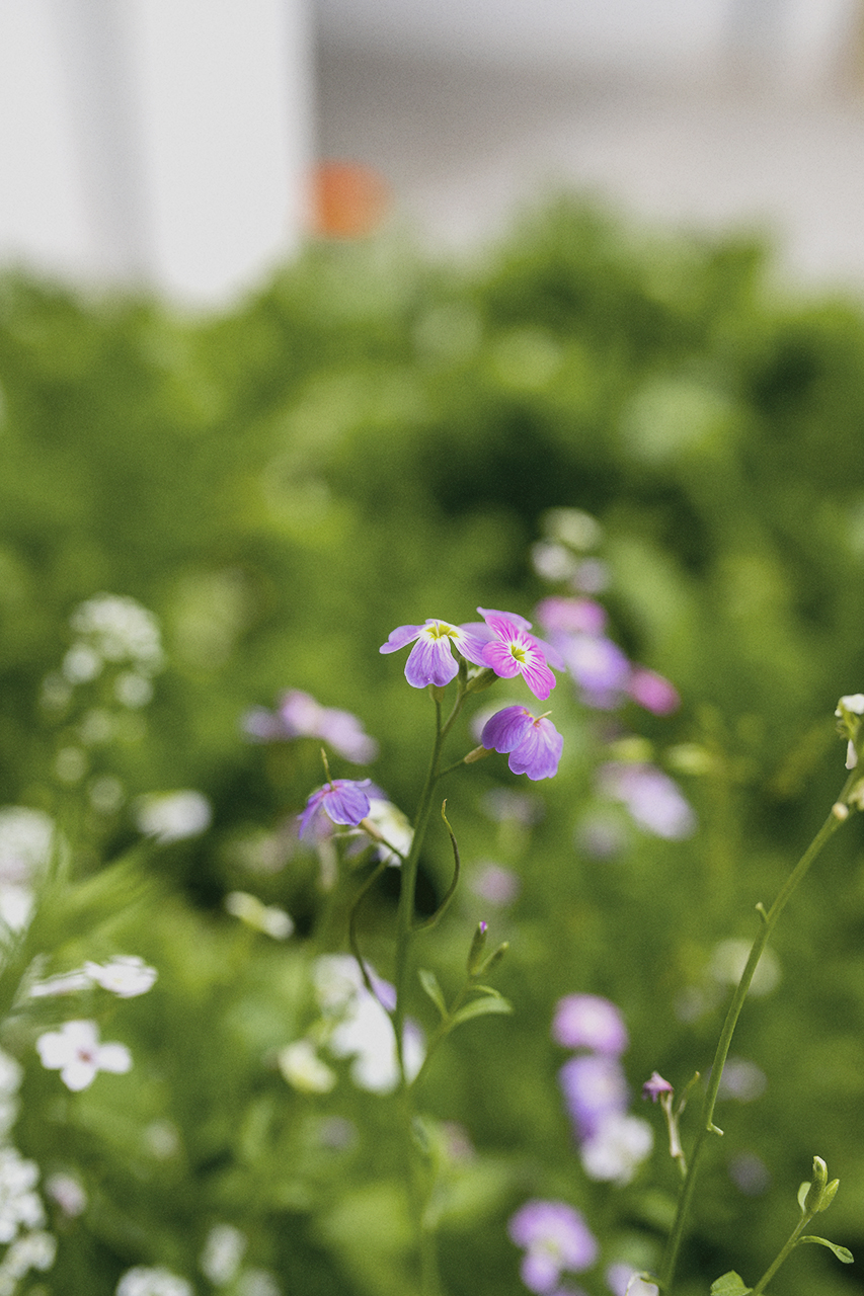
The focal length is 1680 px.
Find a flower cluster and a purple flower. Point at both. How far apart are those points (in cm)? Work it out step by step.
Flower cluster: at (600, 1088), depth ≈ 37.1 cm
Purple flower: at (312, 726), depth ≈ 34.4 cm
Difference across the image ≈ 10.2 cm
Depth difference = 37.1 - 34.4 = 2.7 cm
Straight-line distance = sqrt(difference across the image^2 + depth difference^2) = sqrt(10.2^2 + 2.7^2) = 10.6 cm
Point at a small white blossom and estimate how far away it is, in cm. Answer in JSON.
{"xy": [81, 1054], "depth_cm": 29.5}
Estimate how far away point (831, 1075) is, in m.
0.419
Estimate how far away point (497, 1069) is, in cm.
43.0
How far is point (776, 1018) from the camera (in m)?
0.437
